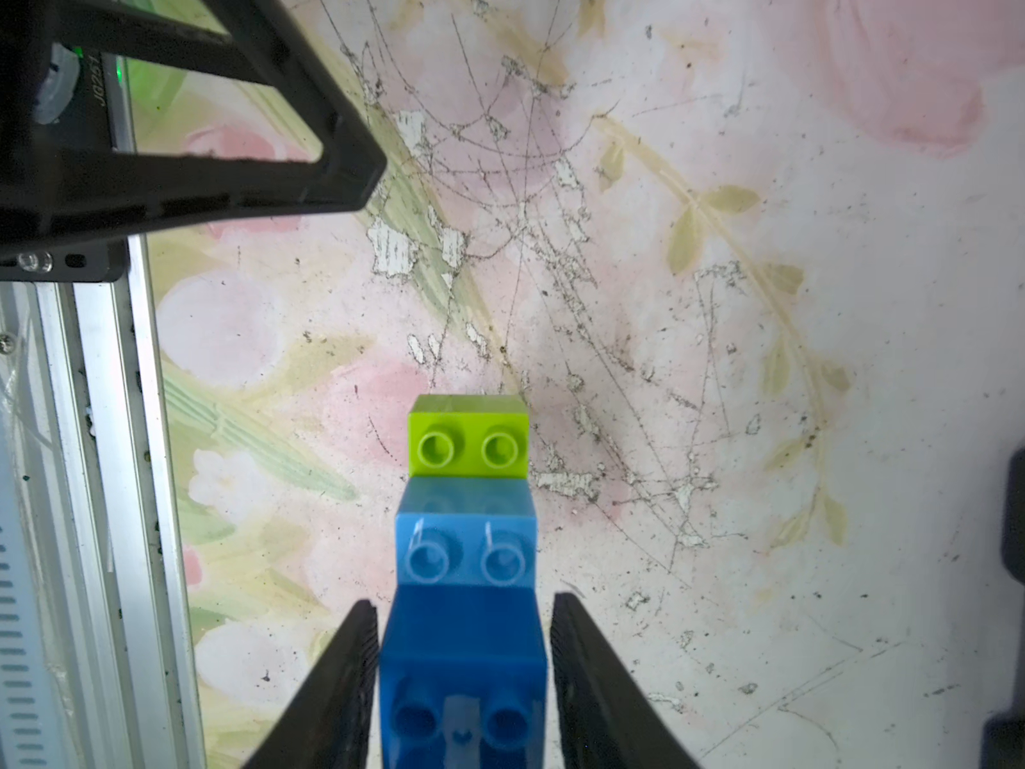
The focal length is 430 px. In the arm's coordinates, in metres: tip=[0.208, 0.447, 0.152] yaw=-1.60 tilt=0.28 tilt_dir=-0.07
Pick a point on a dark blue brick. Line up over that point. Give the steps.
Dark blue brick: pixel (463, 653)
Going straight down, the gripper lands at: (462, 621)
Offset right in the image ≈ 0.000 m
Offset up in the image ≈ 0.005 m (measured parallel to the ground, though from here the point appears below the landing spot)
Image right, in the arm's axes = (cos(yaw), sin(yaw)) = (cos(-1.60), sin(-1.60)) = (-0.029, -1.000)
Image up, in the arm's axes = (-sin(yaw), cos(yaw)) = (1.000, -0.029)
Move = offset right × image right + offset up × image up = 0.000 × (-0.029, -1.000) + 0.005 × (1.000, -0.029) = (0.005, 0.000) m
Target = tip + move = (0.208, 0.447) + (0.005, 0.000) = (0.213, 0.447) m
Length of the move = √(0.005² + 0.000²) = 0.005 m
Lined up to begin with (within 0.02 m)? 0.005 < 0.02, so yes
